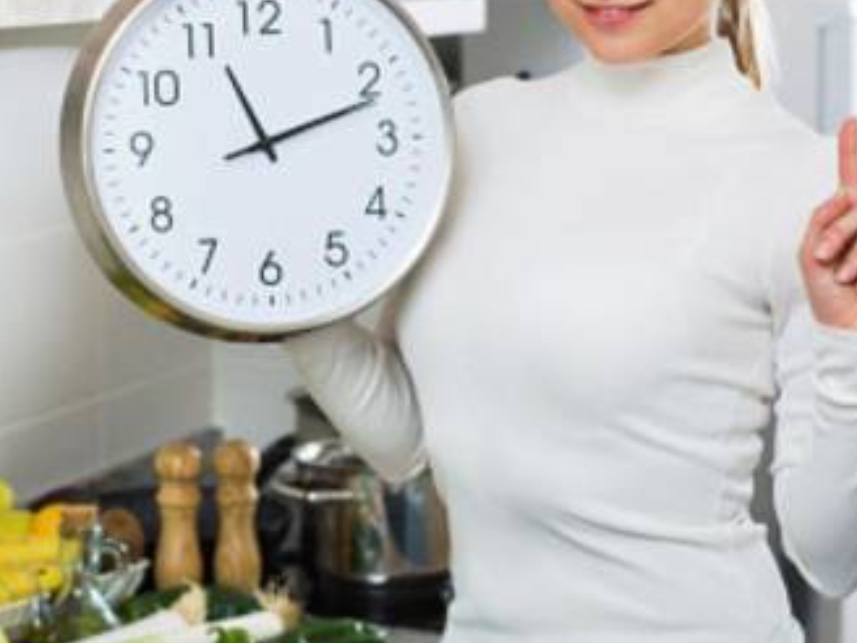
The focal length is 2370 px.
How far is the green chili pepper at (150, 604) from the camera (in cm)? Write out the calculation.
Opposite edges: (118, 614), (190, 586)
Physical span ~ 7.7 cm
Apparent span = sqrt((190 - 118)**2 + (614 - 586)**2) = 77 px
Depth = focal length * physical span / apparent span = 2370 * 7.7 / 77 = 237.0 cm
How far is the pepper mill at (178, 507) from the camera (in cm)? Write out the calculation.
Opposite edges: (177, 441), (177, 588)
Physical span ~ 15.6 cm
Apparent span = 588 - 441 = 147 px
Depth = focal length * physical span / apparent span = 2370 * 15.6 / 147 = 251.5 cm
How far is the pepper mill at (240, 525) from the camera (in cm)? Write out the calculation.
Opposite edges: (238, 438), (236, 590)
Physical span ~ 16.1 cm
Apparent span = sqrt((238 - 236)**2 + (590 - 438)**2) = 152 px
Depth = focal length * physical span / apparent span = 2370 * 16.1 / 152 = 251.0 cm
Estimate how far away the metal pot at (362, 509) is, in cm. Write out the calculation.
Opposite edges: (262, 523), (445, 523)
Physical span ~ 19.4 cm
Apparent span = 445 - 262 = 183 px
Depth = focal length * physical span / apparent span = 2370 * 19.4 / 183 = 251.2 cm
